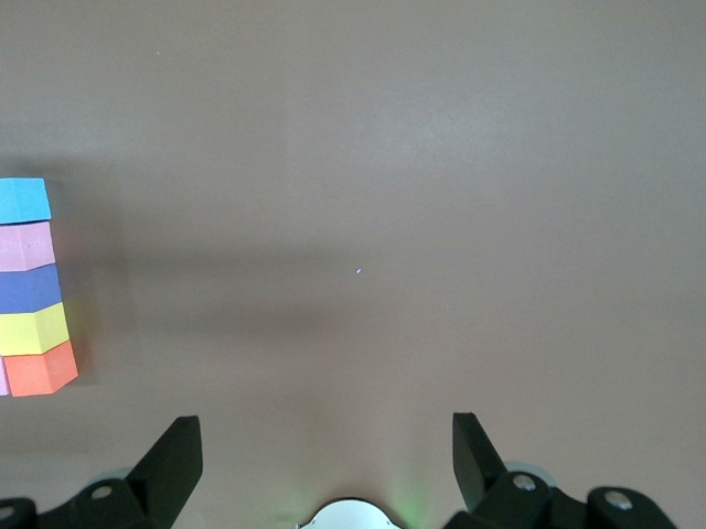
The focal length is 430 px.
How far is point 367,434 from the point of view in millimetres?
692

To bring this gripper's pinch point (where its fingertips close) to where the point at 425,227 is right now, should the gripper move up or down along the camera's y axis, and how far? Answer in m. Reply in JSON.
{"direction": "up", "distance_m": 0.116}

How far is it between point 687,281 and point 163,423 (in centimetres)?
84.6

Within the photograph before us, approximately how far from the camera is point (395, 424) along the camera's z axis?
27.07 inches

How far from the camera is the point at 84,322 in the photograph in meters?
0.665

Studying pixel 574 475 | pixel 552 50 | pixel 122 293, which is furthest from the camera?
pixel 574 475

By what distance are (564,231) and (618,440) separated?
359 mm

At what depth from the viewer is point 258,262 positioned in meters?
0.639

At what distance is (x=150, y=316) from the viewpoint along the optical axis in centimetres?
66.1

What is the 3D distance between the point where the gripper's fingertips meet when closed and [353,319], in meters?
0.490

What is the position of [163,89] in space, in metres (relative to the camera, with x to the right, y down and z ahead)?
(-0.269, -0.247, 0.593)

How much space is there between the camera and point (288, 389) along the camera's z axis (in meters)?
0.680

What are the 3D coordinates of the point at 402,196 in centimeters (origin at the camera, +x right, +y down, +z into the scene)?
(6.6, -10.0, 61.4)

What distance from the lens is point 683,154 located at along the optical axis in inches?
23.31

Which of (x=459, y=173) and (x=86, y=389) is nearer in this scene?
(x=459, y=173)

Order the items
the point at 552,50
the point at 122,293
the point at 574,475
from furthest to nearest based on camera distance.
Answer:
the point at 574,475 → the point at 122,293 → the point at 552,50

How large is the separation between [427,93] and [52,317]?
25.19 inches

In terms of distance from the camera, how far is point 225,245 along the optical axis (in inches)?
24.99

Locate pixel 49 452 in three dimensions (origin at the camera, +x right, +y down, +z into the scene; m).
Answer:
(-0.518, 0.315, 0.714)

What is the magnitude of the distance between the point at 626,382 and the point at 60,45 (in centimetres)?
96.8

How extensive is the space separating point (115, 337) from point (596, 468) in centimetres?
80.6

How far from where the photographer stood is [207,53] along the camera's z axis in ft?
1.909

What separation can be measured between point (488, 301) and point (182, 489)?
571 millimetres

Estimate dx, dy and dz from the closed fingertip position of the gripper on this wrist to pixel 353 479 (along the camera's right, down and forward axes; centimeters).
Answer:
(0.7, 29.8, 54.6)

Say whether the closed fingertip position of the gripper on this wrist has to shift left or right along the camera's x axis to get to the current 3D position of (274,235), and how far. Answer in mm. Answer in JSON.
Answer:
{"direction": "left", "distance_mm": 109}

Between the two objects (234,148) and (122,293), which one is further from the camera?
(122,293)

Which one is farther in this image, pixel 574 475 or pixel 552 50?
pixel 574 475
